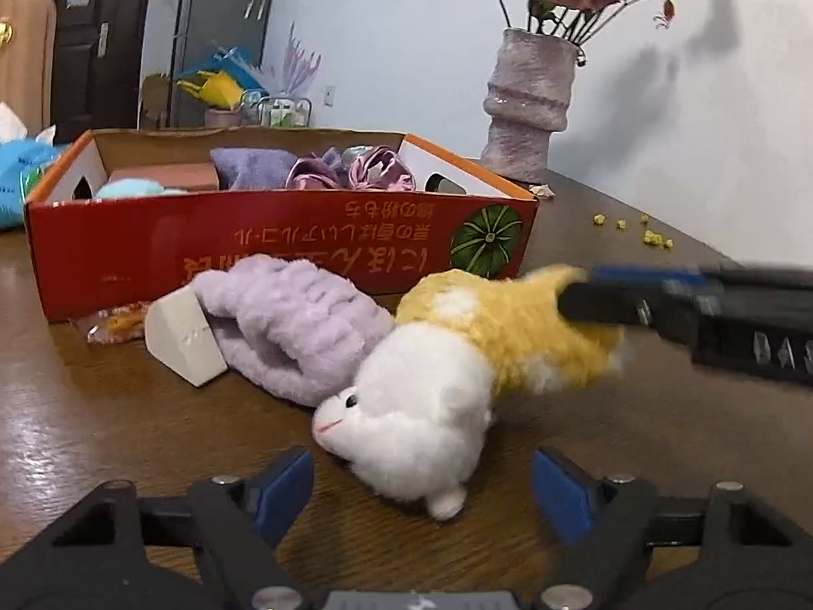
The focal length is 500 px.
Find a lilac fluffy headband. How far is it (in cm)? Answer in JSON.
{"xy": [287, 327], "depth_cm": 18.9}
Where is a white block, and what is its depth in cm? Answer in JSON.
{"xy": [183, 338], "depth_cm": 19.7}
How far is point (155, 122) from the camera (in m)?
3.251
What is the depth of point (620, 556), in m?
0.069
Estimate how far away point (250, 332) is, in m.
0.195
